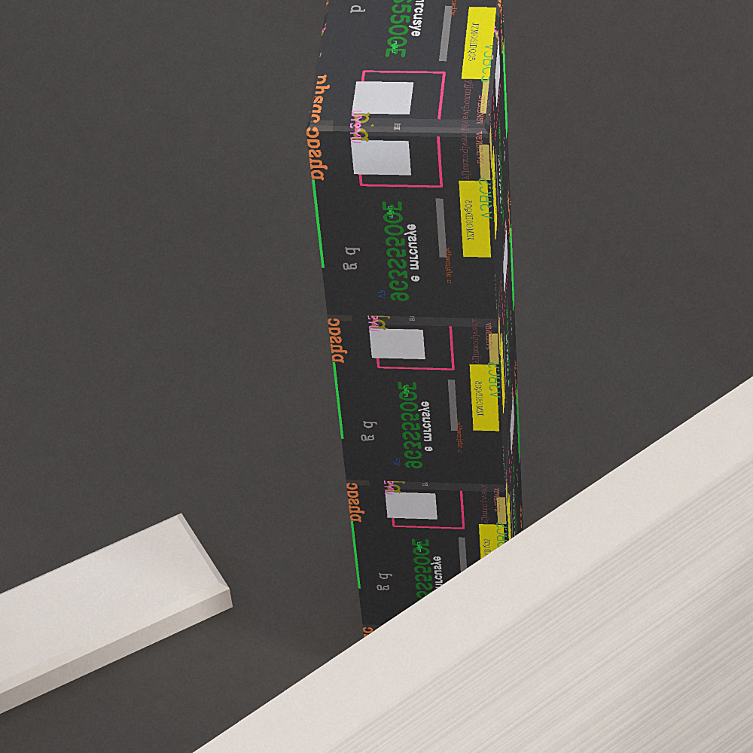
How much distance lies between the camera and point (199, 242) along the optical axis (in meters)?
0.825

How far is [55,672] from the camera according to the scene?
711 millimetres

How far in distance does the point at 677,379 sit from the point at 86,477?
6.67 inches

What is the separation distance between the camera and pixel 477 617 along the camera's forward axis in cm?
44.7

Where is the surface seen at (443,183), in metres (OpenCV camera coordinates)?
(0.014, -0.041, 0.577)

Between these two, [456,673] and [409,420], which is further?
[409,420]

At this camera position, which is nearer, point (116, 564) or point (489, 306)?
point (489, 306)

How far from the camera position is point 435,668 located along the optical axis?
44.1cm

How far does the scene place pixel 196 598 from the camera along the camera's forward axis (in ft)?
2.365

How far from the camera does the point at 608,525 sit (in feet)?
1.504

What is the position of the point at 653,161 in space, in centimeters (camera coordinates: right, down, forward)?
(8.5, -6.6, 83.5)

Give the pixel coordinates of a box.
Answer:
(418, 287)

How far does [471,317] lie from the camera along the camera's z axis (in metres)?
0.607

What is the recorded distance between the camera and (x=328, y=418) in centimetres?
77.4

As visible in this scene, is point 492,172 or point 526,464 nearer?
point 492,172

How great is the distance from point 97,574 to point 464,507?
0.394 feet

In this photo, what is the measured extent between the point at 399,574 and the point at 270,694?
0.187ft

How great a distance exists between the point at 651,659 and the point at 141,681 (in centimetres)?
25.6
